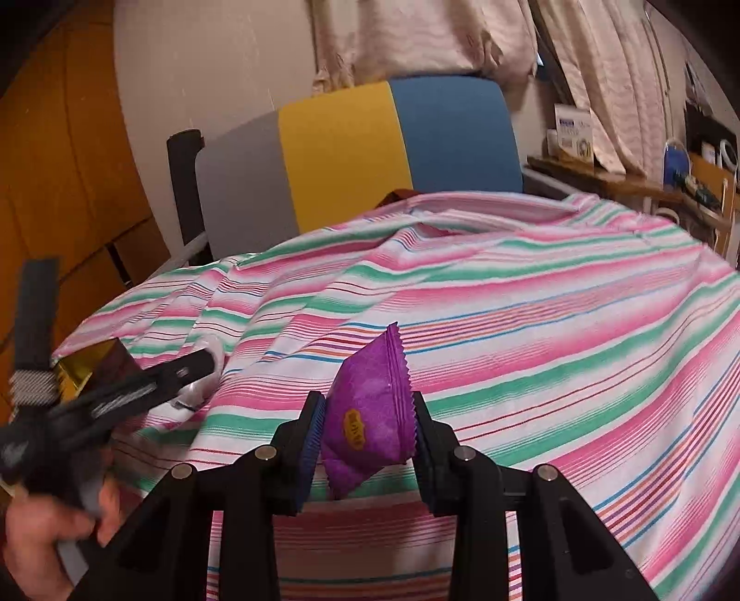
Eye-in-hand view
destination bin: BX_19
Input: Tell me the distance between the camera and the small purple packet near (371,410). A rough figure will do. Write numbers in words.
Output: Ninety-three millimetres
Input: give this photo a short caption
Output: gripper holding a purple packet
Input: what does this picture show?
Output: a black two-jawed gripper holding a small purple packet over a colourful striped cloth in a room.
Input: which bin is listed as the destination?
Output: BX_19
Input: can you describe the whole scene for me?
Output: a black gripper is holding a shiny purple packet in front of a big cloth with pink, green and white stripes. behind the cloth there's a padded panel in grey, yellow and blue, with pale curtains above it. a hand and another black device show at the left, and there's a cluttered wooden surface on the right.
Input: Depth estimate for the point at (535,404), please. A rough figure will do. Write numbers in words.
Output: One hundred forty-eight millimetres
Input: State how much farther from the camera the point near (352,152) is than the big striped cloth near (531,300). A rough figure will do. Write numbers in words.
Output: Five hundred nineteen millimetres
